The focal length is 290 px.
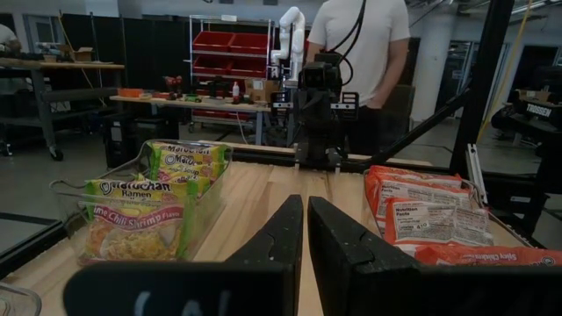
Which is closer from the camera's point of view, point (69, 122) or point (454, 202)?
point (454, 202)

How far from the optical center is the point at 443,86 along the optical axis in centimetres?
461.5

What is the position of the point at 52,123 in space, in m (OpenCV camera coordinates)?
(-2.751, -0.447, 3.350)

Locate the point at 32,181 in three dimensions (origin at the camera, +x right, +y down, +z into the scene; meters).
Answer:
(-2.335, 0.191, 2.624)

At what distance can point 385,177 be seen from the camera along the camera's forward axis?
418mm

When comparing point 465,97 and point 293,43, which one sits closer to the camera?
point 465,97

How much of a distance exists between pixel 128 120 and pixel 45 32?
269.9 centimetres

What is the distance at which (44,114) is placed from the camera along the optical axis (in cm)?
317.7

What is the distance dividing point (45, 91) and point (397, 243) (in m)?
4.111

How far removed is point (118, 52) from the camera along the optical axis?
4048mm

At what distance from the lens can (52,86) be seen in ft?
11.358

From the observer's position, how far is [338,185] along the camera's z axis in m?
0.672

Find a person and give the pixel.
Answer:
(360, 53)

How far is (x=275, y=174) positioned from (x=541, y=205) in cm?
68.5

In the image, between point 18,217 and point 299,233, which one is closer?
point 299,233

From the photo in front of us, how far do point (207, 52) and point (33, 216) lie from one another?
295.4 centimetres

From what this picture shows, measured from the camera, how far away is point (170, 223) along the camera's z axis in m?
0.355

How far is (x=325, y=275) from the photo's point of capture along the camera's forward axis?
8.2 cm
